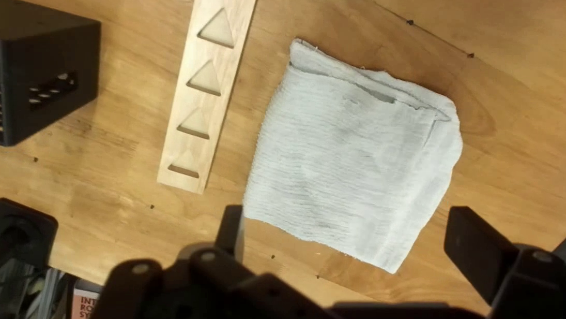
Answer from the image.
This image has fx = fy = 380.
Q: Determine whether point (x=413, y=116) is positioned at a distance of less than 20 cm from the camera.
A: nope
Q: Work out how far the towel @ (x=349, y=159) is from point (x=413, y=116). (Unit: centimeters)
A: 7.9
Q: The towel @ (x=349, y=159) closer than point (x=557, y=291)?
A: nope
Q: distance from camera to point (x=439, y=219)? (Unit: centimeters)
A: 45.3
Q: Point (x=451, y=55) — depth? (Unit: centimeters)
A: 37.0
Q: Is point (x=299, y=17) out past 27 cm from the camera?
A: yep
